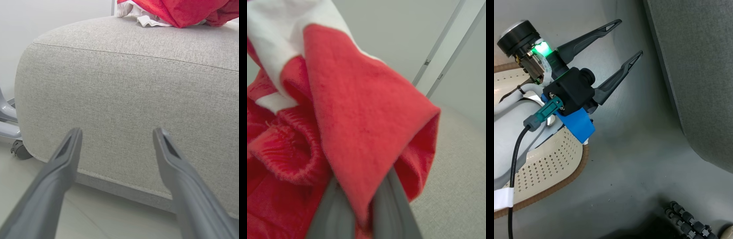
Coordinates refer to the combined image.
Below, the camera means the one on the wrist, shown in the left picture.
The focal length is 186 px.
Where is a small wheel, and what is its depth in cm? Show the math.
Pixel: (19, 150)
Opposite edges: (13, 143), (25, 159)
Span in the image = sqrt((25 - 13)^2 + (159 - 143)^2) = 20 px
True span: about 5.6 cm
Depth = focal length * true span / span in the image = 186 * 5.6 / 20 = 52.1 cm
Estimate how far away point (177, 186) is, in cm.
7.1
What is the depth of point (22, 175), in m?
0.47
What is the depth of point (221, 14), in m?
0.31
